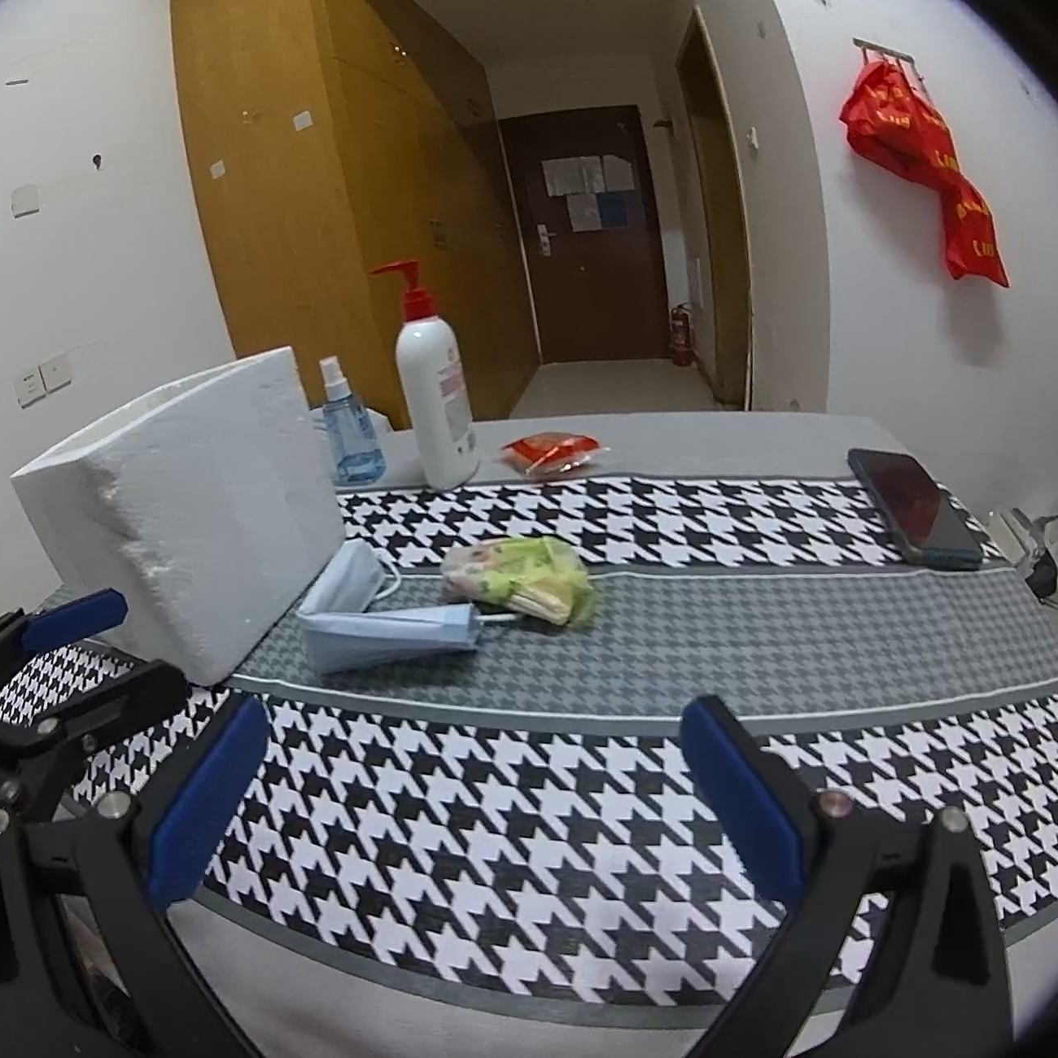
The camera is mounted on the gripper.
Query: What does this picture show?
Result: A robot gripper faces a table with a houndstooth-patterned cover holding a white foam box, bottles, a face mask, small packets and a phone, with a wardrobe and a dark door in the background.
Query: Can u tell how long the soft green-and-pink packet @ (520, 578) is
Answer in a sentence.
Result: It's 8.8cm long.
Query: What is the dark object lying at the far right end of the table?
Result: A smartphone
